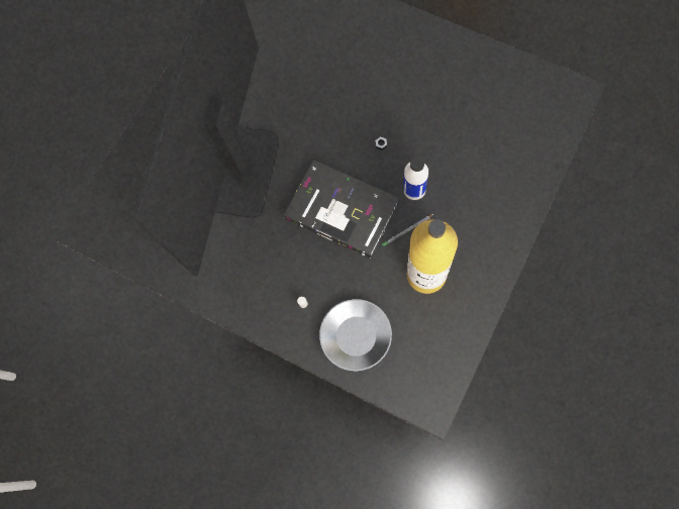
Camera-to-book at [342, 208] range? 4.8 feet
The bottle at [415, 179] — depth? 4.5 feet
Distance of the book at [342, 208] relative to the plate at [356, 334]? 0.9 feet
From where this photo was taken, how far away is pixel [120, 124]? 8.5 feet
